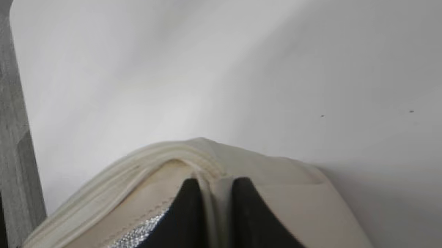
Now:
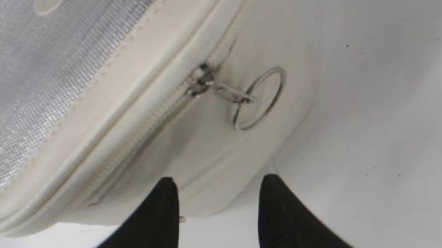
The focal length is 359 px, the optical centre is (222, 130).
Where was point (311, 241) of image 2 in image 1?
on the gripper
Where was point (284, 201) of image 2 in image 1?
on the gripper
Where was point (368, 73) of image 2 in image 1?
out of view
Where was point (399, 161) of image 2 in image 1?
out of view
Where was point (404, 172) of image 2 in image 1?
out of view
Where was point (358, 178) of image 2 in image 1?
out of view
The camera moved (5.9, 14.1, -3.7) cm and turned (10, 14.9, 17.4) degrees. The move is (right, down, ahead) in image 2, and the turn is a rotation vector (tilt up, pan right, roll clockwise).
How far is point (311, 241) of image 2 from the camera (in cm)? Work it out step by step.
Same point in image 1: it moves with the camera, so can't triangulate
Estimated depth ≈ 8.0 cm
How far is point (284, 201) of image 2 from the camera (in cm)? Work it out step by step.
Same point in image 1: it moves with the camera, so can't triangulate
Estimated depth ≈ 9.8 cm
